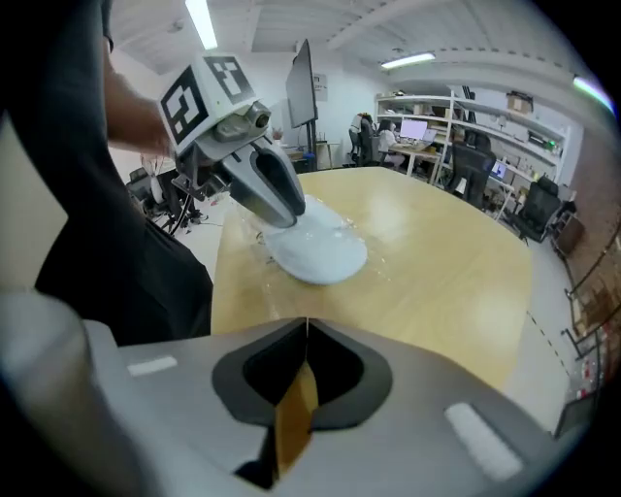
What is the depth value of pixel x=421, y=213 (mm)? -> Roughly 250 mm.
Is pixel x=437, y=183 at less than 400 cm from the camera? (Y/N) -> Y.
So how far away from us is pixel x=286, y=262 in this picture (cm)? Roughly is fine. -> Roughly 15 cm.
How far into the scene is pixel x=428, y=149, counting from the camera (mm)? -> Roughly 1780 mm.
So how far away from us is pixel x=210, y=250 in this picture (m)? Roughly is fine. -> Roughly 1.38 m.
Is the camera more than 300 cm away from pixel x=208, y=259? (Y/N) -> N.
